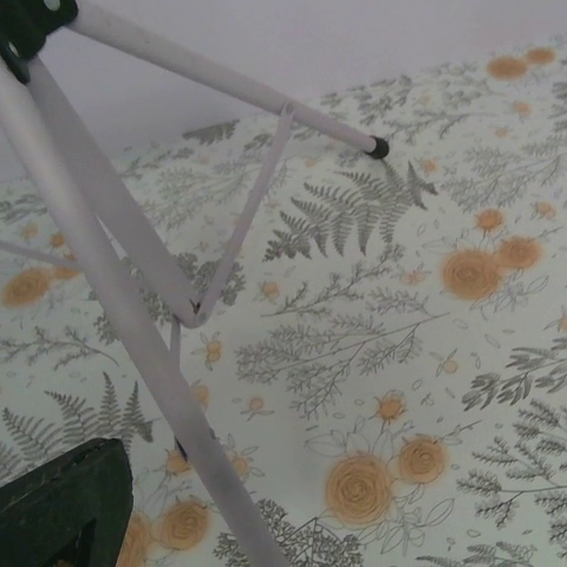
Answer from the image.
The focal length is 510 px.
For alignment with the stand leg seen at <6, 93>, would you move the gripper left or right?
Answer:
left
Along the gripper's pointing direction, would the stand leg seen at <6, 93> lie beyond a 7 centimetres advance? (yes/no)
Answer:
yes
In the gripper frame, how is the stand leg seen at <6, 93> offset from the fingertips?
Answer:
left: 11.9 centimetres / up: 5.7 centimetres / forward: 10.2 centimetres
